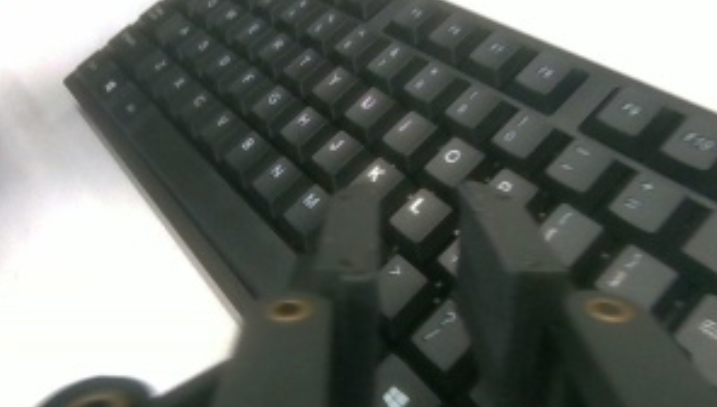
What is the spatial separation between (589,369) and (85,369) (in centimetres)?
17.2

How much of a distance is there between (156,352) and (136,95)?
11.0 centimetres

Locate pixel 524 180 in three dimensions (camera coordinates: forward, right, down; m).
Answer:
(0.141, 0.045, -0.006)

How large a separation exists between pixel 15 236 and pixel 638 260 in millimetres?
235

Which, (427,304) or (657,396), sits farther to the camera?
(427,304)

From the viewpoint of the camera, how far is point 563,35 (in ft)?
0.641

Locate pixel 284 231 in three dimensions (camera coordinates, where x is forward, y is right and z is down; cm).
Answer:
(16.5, -2.3, 0.8)

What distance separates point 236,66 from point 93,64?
0.282ft

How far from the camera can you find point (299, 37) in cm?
21.1

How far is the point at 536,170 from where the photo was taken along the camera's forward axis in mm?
144

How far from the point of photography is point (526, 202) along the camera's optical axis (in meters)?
0.138

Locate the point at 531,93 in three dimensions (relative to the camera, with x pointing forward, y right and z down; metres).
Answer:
(0.157, 0.052, -0.033)

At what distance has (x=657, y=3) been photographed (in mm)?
190

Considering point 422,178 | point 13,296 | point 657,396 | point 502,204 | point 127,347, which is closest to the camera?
point 657,396

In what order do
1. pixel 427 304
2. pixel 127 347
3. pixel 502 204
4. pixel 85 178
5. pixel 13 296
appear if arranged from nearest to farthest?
pixel 502 204, pixel 427 304, pixel 127 347, pixel 13 296, pixel 85 178

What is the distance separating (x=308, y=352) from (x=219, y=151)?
0.139 m

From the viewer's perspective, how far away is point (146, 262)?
0.196 meters

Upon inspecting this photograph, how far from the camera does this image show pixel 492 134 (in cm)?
15.6

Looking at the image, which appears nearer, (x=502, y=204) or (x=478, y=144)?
(x=502, y=204)

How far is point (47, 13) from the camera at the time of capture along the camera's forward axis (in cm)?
33.3

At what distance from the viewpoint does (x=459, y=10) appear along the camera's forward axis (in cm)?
18.7

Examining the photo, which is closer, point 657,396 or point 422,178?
point 657,396

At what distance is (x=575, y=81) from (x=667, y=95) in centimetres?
2.5
